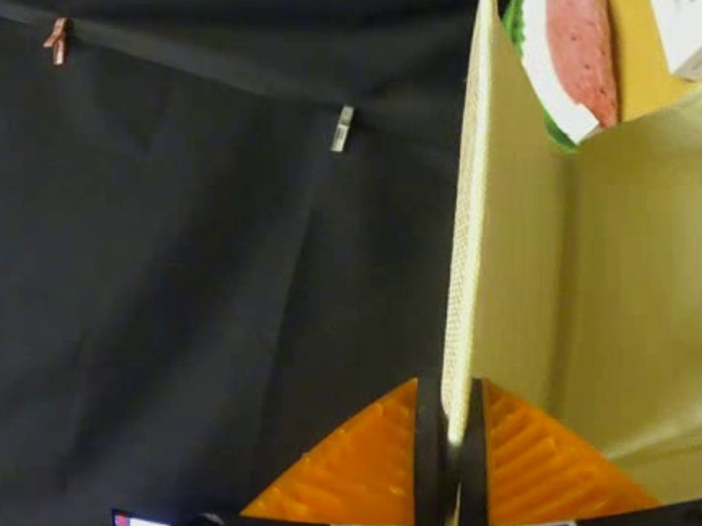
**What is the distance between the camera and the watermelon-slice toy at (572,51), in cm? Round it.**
49

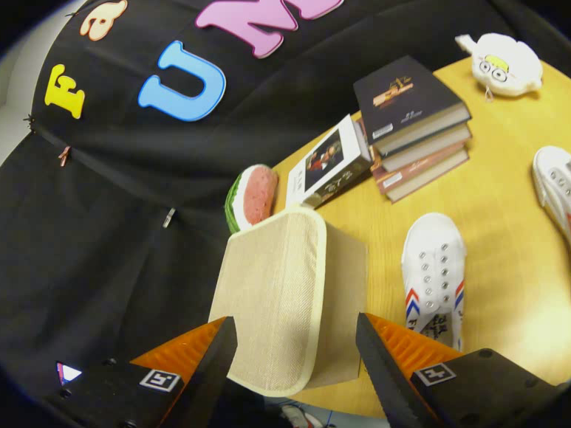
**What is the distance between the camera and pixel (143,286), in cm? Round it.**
90

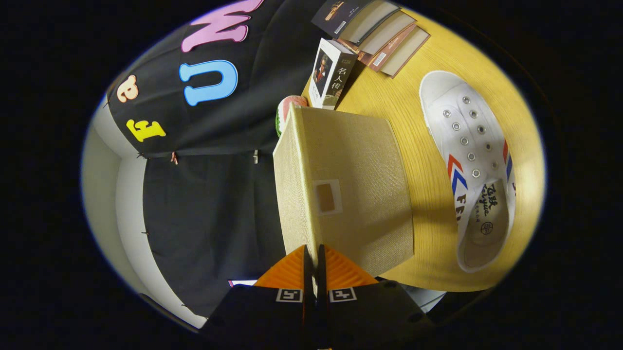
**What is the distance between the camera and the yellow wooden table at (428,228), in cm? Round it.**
19

